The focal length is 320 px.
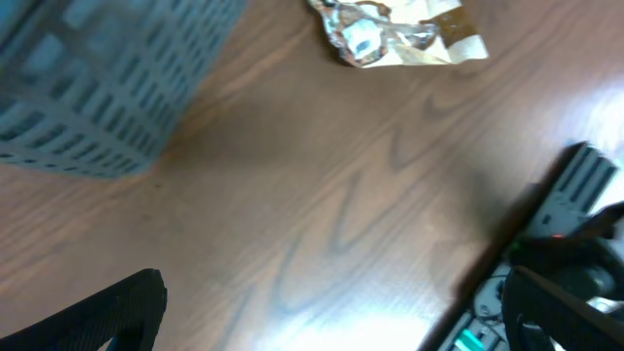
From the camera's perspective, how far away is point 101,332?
71 mm

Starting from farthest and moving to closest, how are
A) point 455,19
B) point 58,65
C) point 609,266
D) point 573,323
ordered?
1. point 455,19
2. point 609,266
3. point 58,65
4. point 573,323

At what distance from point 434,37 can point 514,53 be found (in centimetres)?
16.1

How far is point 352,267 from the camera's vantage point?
38.7 cm

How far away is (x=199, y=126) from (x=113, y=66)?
0.189 m

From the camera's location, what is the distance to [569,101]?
483mm

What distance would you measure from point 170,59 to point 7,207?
26.5 cm

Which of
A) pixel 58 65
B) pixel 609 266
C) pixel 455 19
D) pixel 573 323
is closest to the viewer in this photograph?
pixel 573 323

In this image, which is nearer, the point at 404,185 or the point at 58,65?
the point at 58,65

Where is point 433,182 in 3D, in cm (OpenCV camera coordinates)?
(16.0, 1.0, 42.5)

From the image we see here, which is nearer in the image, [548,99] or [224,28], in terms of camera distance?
[224,28]

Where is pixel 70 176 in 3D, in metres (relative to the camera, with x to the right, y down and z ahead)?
(-0.285, 0.002, 0.366)

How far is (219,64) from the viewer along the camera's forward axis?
0.420 metres

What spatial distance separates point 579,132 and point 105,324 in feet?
2.005

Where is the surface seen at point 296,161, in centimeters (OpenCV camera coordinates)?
(-2.2, -1.8, 40.6)

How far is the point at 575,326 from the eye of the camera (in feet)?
0.221

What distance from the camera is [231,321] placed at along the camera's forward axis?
35.7 centimetres

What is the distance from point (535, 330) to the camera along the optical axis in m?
0.084

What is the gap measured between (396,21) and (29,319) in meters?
0.581

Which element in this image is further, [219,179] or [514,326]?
[219,179]

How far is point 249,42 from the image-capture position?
0.432 meters

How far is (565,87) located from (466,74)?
0.166 metres

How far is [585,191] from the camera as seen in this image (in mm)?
426
